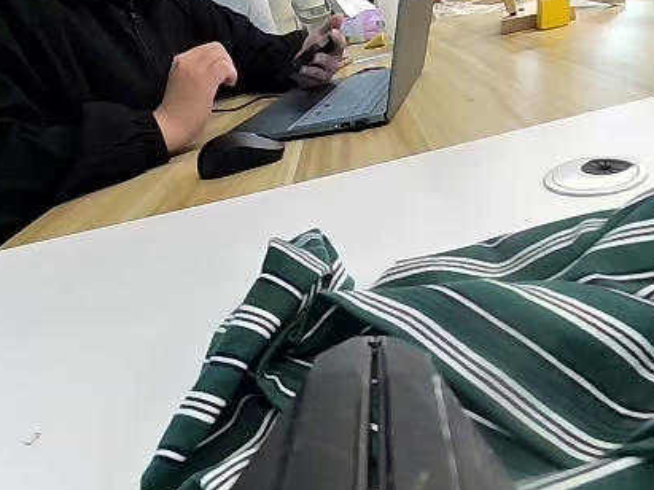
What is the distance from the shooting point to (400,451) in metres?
0.061

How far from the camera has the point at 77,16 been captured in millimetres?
693

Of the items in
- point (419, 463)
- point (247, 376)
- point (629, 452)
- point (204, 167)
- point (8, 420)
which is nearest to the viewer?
point (419, 463)

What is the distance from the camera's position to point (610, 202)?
0.847 ft

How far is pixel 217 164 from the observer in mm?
532

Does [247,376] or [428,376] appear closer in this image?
[428,376]

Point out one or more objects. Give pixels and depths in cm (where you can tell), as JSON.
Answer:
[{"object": "T-shirt", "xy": [600, 317], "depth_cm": 14.3}, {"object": "white bench", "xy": [46, 366]}, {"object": "wooden table", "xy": [600, 46]}]

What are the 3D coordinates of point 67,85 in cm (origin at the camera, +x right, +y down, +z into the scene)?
(-32.7, -19.9, 66.3)

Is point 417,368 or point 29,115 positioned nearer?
point 417,368

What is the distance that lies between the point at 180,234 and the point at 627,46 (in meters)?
0.532

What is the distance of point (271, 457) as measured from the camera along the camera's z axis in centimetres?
6.3

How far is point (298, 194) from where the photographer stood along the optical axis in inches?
15.32

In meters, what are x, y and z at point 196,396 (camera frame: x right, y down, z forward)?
(-0.044, 0.052, 0.161)

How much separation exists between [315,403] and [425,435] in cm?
1.7

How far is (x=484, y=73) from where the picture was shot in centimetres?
61.7

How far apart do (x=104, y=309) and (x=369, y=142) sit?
303mm

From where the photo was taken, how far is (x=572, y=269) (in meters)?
0.185

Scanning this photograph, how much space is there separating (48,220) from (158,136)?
0.553ft
